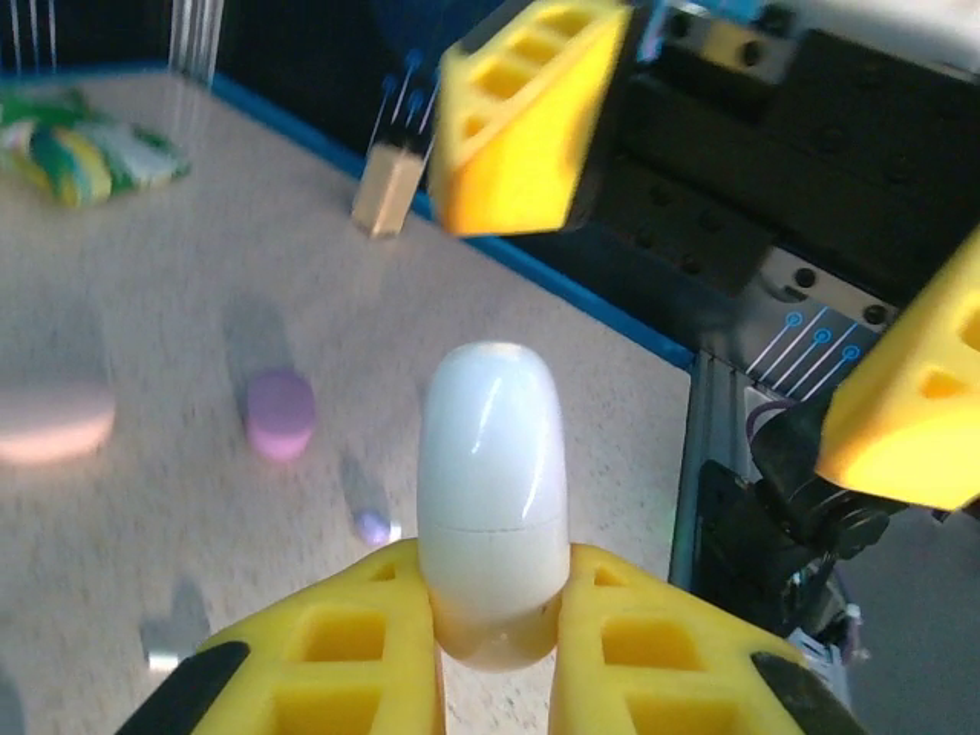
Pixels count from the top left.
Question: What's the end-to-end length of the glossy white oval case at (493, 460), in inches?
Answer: roughly 1.7 inches

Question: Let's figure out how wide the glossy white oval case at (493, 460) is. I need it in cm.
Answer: roughly 1.9 centimetres

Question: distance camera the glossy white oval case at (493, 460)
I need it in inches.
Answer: roughly 2.8 inches

